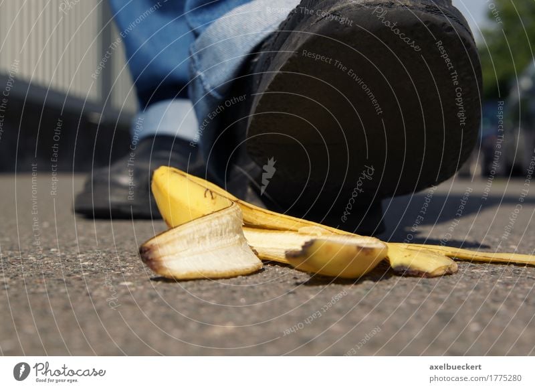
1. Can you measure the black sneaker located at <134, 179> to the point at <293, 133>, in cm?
Close to 30.9 cm.
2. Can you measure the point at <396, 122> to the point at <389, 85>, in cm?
Close to 3.4 cm.
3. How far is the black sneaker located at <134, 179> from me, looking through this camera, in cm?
Looks like 93.2 cm.
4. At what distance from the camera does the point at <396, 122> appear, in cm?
Around 66.5 cm.
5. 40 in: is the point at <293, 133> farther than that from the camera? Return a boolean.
false
